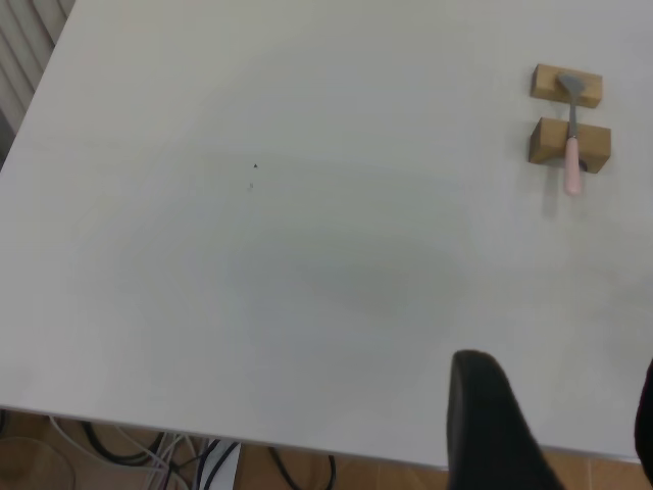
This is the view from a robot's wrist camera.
(1) Which is further into the scene, pixel (x=502, y=412) or the spoon seen at (x=571, y=168)?
Solution: The spoon seen at (x=571, y=168).
(2) How far back from the lens is pixel (x=340, y=238)? Roughly is fine.
Solution: 52 cm.
(3) What's the camera depth reading for pixel (x=332, y=304)? Roughly is fine.
Solution: 50 cm.
(4) what is distance between pixel (x=502, y=412) and the spoon seen at (x=571, y=168)
Roughly is fine.
Solution: 46 cm.
(5) Along the viewing direction, how far away is pixel (x=319, y=125)? Roughly is fine.
Solution: 57 cm.
(6) For this image, determine the depth of pixel (x=323, y=239). Roughly is fine.
Solution: 52 cm.
(7) If you measured straight from pixel (x=340, y=238) to pixel (x=332, y=304) with a ruler, what would you get? Roughly is fine.
Solution: 6 cm.
